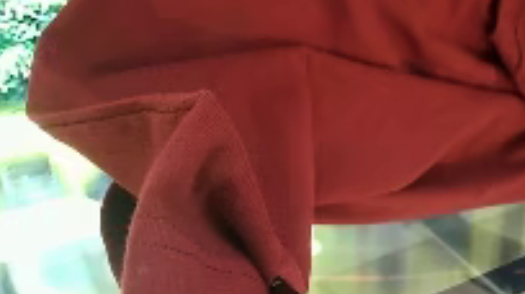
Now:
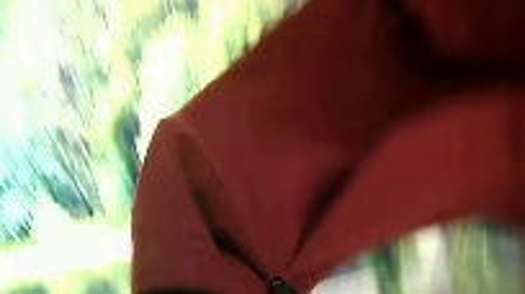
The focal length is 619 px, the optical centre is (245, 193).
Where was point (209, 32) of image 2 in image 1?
out of view
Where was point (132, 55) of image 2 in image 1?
out of view
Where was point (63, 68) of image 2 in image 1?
out of view
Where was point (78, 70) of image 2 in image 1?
out of view
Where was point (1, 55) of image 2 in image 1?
out of view
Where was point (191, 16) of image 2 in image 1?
out of view
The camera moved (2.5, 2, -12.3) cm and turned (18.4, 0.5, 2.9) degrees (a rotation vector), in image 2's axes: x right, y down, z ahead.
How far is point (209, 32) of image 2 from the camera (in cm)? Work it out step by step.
Match in image 1: out of view, so can't triangulate
Estimated depth: about 41.5 cm
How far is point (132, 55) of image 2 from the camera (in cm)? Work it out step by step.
Match in image 1: out of view, so can't triangulate
Estimated depth: about 39.5 cm
